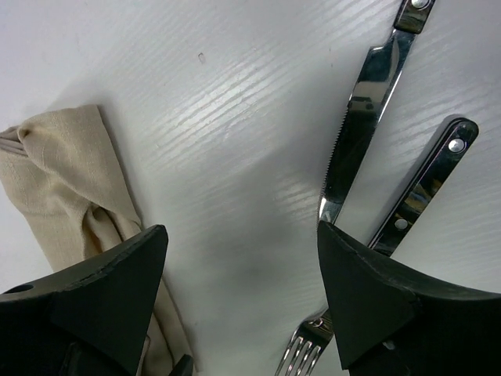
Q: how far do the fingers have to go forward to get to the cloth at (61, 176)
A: 5.0 cm.
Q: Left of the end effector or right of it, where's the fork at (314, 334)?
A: Right.
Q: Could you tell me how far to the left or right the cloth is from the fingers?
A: 11.4 cm to the left.
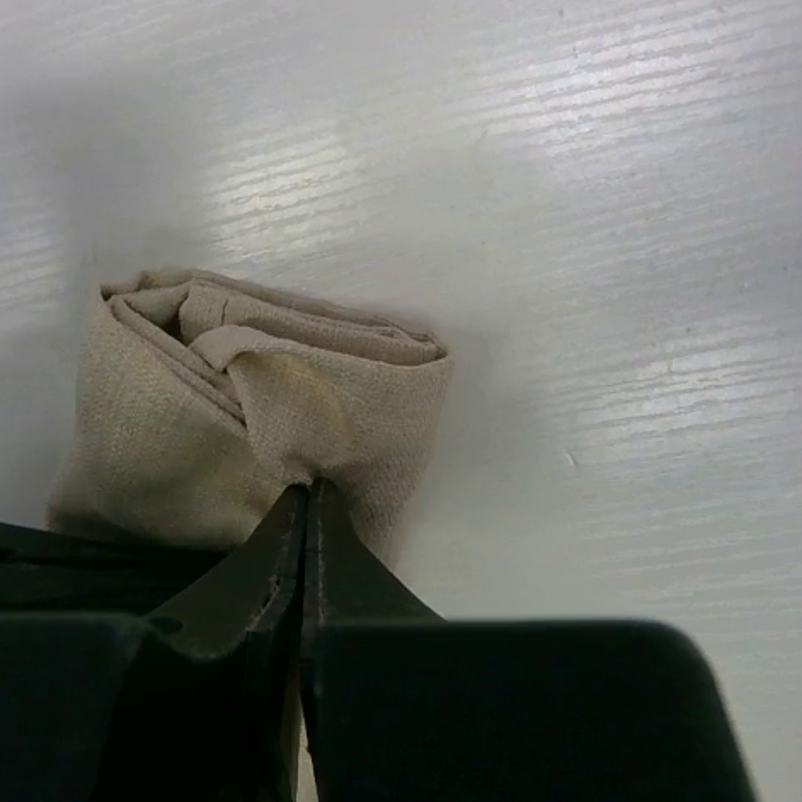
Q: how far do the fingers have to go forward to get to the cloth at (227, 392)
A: 1.7 cm.
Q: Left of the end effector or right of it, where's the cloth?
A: Left.
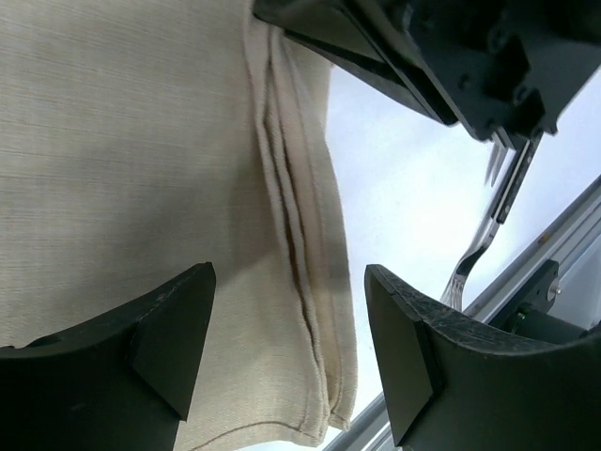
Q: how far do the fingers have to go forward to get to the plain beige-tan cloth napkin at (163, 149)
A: 2.8 cm.
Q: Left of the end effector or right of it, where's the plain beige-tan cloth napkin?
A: Left.
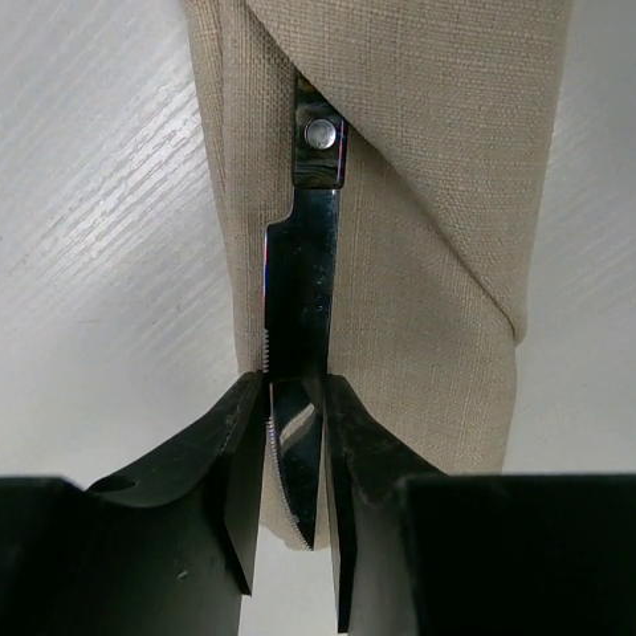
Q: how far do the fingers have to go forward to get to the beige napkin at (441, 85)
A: 2.8 cm.
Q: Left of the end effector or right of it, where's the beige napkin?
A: Right.
